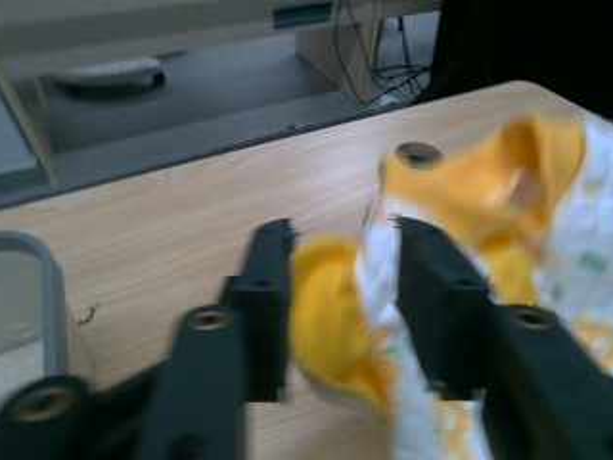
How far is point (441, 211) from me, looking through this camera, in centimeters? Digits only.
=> 17.9
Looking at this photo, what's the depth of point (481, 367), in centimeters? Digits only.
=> 7.4
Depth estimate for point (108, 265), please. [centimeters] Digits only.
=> 31.1
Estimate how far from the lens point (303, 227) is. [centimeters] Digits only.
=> 34.8
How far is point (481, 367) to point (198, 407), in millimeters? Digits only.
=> 50
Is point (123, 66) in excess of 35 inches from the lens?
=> yep
